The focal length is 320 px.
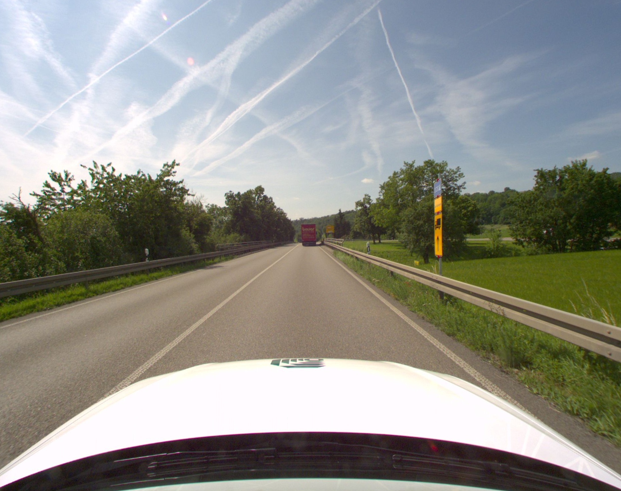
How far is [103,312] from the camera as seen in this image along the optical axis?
276 inches

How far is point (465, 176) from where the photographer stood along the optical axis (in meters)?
59.3

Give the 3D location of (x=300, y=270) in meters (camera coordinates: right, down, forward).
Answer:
(-0.53, 1.15, 15.28)

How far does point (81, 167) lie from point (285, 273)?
1523 centimetres

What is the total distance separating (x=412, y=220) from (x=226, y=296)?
29.5 m

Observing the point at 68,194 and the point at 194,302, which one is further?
the point at 68,194

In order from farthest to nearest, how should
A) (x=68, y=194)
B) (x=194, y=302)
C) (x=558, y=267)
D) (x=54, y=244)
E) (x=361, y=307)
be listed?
(x=558, y=267), (x=68, y=194), (x=54, y=244), (x=194, y=302), (x=361, y=307)

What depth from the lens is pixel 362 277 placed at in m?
12.2

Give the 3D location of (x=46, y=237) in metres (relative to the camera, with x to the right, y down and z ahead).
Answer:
(-11.59, -0.36, 13.46)

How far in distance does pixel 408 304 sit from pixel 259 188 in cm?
6234

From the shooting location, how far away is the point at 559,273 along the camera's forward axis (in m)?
20.4

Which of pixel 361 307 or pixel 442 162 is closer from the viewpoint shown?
pixel 361 307

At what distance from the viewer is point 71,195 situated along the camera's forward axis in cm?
1854

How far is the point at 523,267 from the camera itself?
24401 mm

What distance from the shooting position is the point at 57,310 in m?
7.37

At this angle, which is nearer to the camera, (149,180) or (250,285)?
(250,285)

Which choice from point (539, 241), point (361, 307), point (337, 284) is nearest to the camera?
point (361, 307)

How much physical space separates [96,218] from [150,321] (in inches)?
519

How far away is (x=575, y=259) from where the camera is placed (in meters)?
27.0

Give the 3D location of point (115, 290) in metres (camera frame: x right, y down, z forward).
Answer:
(-6.43, 1.46, 10.30)

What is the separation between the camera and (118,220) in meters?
17.5

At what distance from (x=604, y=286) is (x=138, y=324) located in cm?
1881

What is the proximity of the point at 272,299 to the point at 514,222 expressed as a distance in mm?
40067
